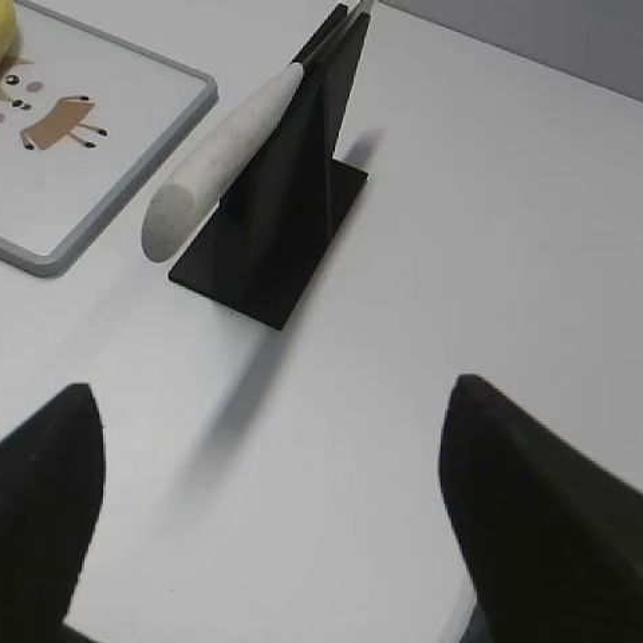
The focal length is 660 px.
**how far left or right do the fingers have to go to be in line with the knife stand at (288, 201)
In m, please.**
right by 0.012

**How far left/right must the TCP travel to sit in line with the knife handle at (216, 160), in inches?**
left by 0.8

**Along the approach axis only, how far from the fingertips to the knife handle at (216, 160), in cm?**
16.0

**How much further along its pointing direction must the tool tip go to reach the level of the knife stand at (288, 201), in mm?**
284

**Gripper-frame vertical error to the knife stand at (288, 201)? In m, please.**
down by 0.038

